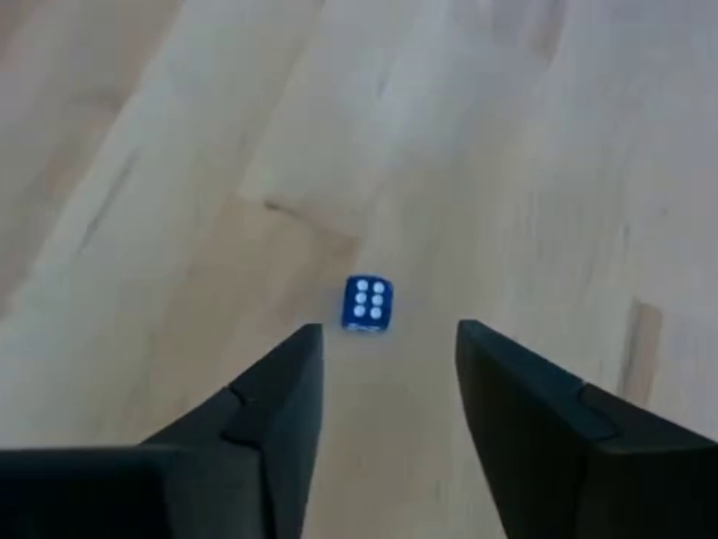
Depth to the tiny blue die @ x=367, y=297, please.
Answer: 13.6 centimetres
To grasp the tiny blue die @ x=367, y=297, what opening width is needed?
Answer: 1.3 centimetres
